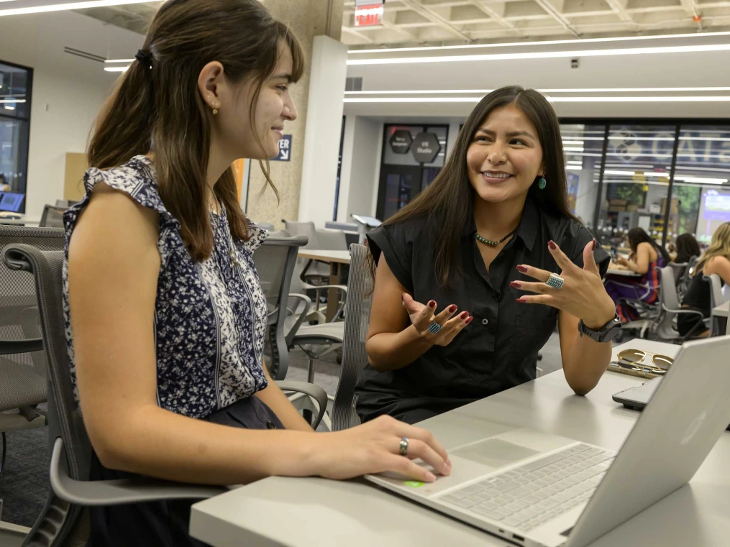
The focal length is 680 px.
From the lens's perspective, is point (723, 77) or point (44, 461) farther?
point (723, 77)

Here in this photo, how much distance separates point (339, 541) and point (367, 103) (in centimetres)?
1269

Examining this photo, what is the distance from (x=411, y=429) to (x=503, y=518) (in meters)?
0.16

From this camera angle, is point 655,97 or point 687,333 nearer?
point 687,333

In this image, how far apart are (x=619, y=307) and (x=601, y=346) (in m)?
5.62

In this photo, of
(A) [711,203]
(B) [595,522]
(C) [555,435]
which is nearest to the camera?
(B) [595,522]

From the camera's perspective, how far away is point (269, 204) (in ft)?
23.8

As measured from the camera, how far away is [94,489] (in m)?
0.82

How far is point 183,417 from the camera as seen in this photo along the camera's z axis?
2.83ft

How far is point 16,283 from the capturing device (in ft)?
5.52

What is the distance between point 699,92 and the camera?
30.2ft

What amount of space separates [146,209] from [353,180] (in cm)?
1404

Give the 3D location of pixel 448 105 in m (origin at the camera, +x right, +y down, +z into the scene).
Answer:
(1.50, -3.02, 12.08)

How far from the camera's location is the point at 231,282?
1.10m

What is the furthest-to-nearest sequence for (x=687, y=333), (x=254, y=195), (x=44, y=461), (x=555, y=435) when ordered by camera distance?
1. (x=254, y=195)
2. (x=687, y=333)
3. (x=44, y=461)
4. (x=555, y=435)

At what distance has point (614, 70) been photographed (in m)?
8.79

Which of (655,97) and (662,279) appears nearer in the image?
(662,279)

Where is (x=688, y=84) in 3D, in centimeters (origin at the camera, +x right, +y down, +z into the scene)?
(426, -249, 883)

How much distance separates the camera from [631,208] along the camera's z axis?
12.0 metres

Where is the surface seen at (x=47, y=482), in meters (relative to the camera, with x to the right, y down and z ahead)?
(-1.08, 0.71, 2.31)

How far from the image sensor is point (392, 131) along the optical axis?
15.0m

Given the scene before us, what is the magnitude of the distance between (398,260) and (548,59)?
798 cm

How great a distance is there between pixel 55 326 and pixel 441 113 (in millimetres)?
12388
